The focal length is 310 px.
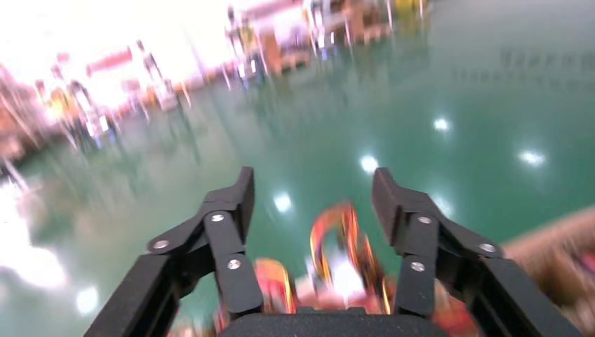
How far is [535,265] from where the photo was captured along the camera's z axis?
45.9 centimetres

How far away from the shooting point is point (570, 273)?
0.43 meters

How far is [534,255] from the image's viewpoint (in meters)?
0.46

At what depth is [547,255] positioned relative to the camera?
1.508 ft

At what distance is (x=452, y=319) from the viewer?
0.35 m
